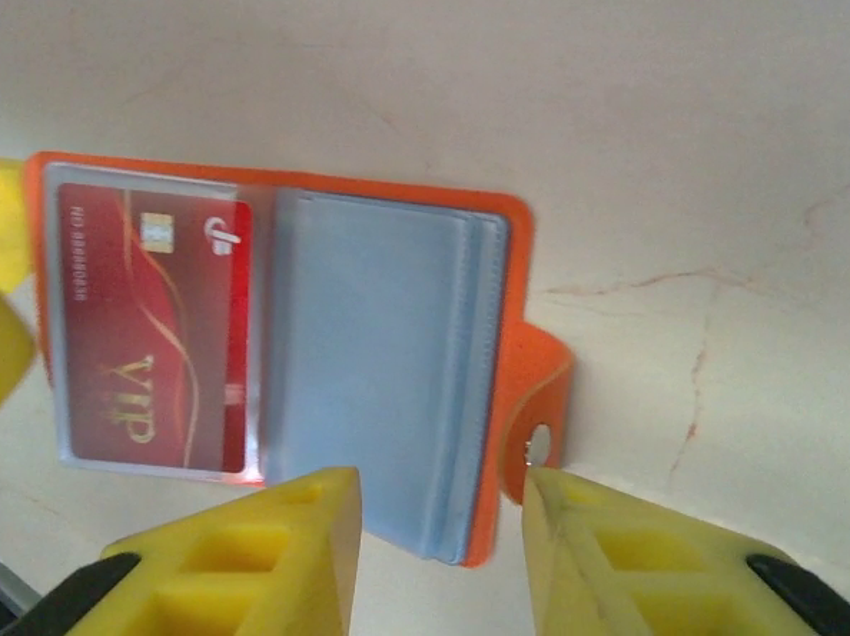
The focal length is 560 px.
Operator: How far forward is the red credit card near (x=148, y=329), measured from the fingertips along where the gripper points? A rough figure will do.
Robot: Around 0.07 meters
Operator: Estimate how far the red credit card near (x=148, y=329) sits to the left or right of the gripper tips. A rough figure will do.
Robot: Left by 0.09 meters
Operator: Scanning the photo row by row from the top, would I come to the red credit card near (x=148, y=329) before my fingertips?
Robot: Yes
